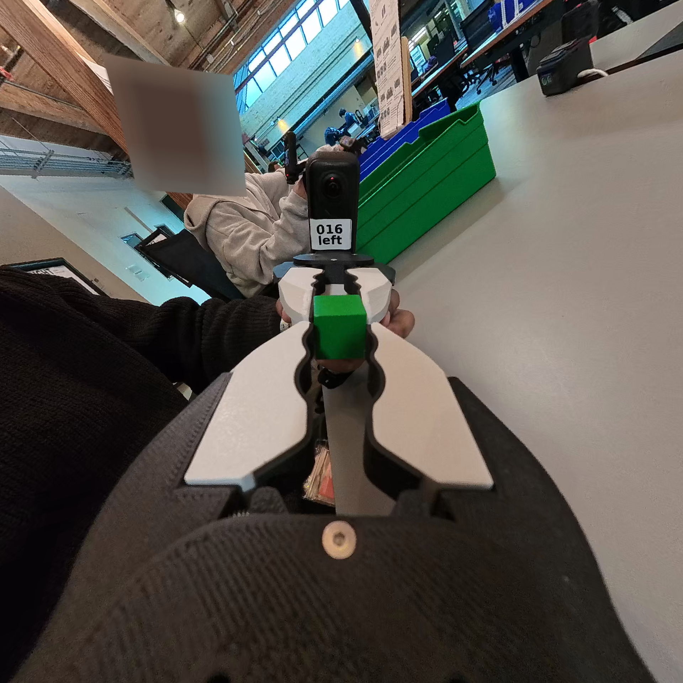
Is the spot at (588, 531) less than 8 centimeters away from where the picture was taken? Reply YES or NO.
NO
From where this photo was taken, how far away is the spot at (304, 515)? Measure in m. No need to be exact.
0.05
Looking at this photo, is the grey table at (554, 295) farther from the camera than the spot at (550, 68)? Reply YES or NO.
NO
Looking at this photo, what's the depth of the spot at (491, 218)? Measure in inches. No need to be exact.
14
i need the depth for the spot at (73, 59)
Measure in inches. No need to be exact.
53
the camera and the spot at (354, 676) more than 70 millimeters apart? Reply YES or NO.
NO
